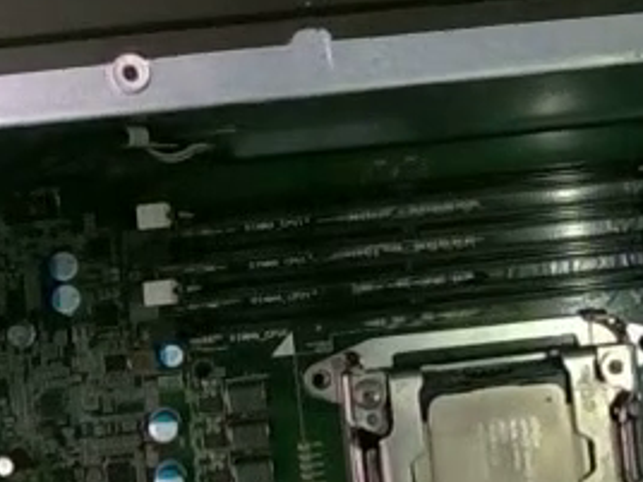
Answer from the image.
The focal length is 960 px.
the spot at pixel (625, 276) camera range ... 10.9 inches.
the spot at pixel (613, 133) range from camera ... 10.9 inches.
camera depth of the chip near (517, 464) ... 10.4 inches.
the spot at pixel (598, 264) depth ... 10.8 inches.
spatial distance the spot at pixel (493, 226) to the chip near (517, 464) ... 2.6 inches.
